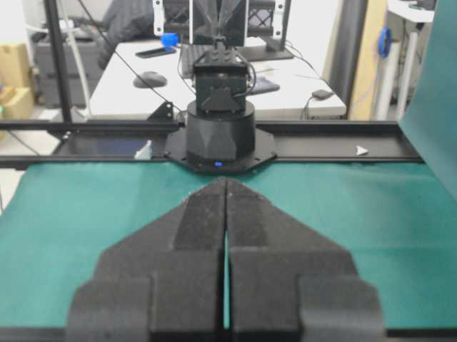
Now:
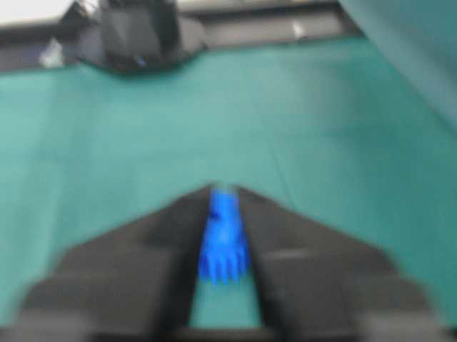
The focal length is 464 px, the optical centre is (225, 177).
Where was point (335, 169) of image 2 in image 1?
[389, 282]
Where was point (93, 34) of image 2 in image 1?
[179, 135]
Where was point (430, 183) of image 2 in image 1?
out of view
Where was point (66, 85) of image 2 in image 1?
[151, 176]
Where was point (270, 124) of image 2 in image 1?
[330, 233]
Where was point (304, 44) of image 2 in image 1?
[366, 164]
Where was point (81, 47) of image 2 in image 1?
[166, 145]
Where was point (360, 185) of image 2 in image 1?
[413, 301]
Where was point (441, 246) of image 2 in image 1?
out of view
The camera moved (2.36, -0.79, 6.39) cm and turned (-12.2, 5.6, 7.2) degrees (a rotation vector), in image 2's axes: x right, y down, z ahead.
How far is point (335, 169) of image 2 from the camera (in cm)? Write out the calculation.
Match in image 1: (389, 282)
Lens distortion: small
Corrected for the turn = (389, 282) rotated by (12.2, -5.6, -7.2) degrees = (342, 163)
Disparity in x = 342 - 335 = 7 px, too small to triangulate
Depth by eye ≈ 51.5 cm
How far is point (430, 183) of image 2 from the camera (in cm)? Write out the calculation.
Match in image 1: out of view, so can't triangulate
Depth by eye ≈ 49.3 cm
